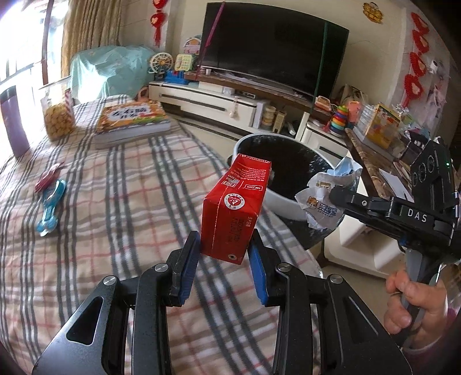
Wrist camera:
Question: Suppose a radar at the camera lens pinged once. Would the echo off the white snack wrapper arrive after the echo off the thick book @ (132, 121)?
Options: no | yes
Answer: no

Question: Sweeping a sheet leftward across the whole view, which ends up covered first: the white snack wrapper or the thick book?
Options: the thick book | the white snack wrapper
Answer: the white snack wrapper

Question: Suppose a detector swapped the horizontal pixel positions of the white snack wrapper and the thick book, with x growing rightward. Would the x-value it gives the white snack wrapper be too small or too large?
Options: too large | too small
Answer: too small

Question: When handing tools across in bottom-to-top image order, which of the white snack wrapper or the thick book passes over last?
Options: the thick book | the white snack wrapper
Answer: the thick book

